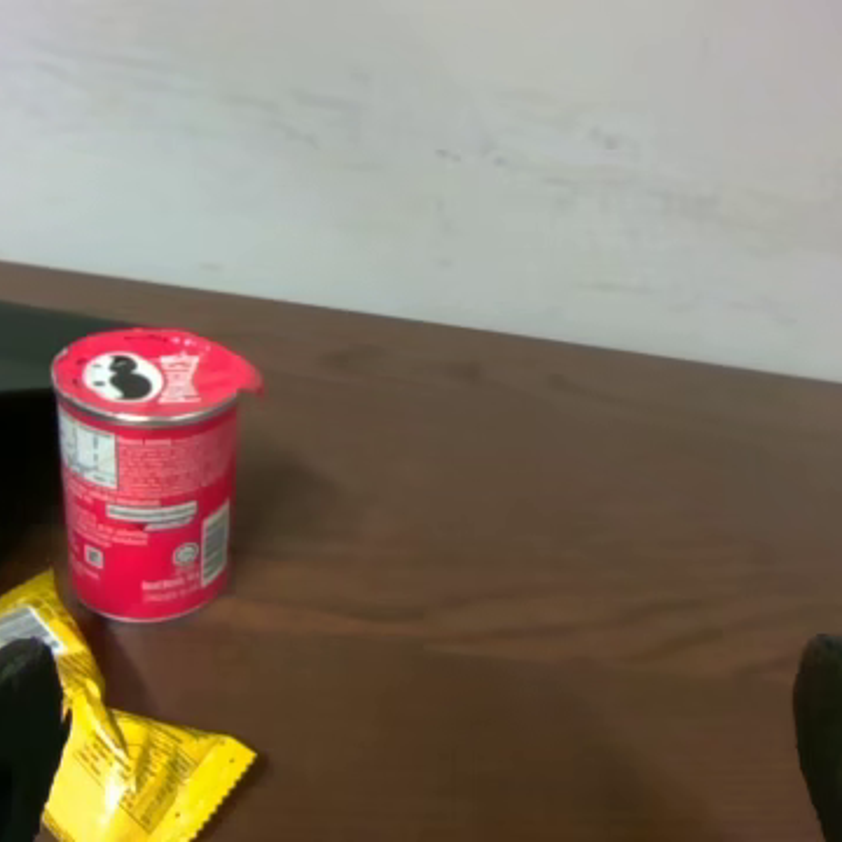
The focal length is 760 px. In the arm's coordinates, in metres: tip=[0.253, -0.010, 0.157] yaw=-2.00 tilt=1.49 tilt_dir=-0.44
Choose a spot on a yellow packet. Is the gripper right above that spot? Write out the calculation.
Yellow packet: at (150, 773)
Where the gripper would land: below the picture
Error right in the picture ≈ -0.064 m
Error up in the picture ≈ 0.086 m
Picture right, in the arm's axes = (cos(yaw), sin(yaw)) = (cos(-2.00), sin(-2.00)) = (-0.416, -0.909)
Picture up, in the arm's axes = (-sin(yaw), cos(yaw)) = (0.909, -0.416)
Move = error right * picture right + error up * picture up = -0.064 * (-0.416, -0.909) + 0.086 * (0.909, -0.416) = (0.105, 0.022) m
New position = tip + move = (0.253, -0.010) + (0.105, 0.022) = (0.358, 0.012) m
Length of the move = sqrt(0.105^2 + 0.022^2) = 0.107 m
Lined up (within 0.02 m)? 0.107 >= 0.02, so no
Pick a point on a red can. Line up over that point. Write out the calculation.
Red can: at (150, 384)
Where the gripper would land: below the picture
Error right in the picture ≈ -0.093 m
Error up in the picture ≈ 0.188 m
Picture right, in the arm's axes = (cos(yaw), sin(yaw)) = (cos(-2.00), sin(-2.00)) = (-0.416, -0.909)
Picture up, in the arm's axes = (-sin(yaw), cos(yaw)) = (0.909, -0.416)
Move = error right * picture right + error up * picture up = -0.093 * (-0.416, -0.909) + 0.188 * (0.909, -0.416) = (0.210, 0.006) m
New position = tip + move = (0.253, -0.010) + (0.210, 0.006) = (0.463, -0.004) m
Length of the move = sqrt(0.210^2 + 0.006^2) = 0.210 m
Lined up before the move (within 0.02 m)? 0.210 >= 0.02, so no
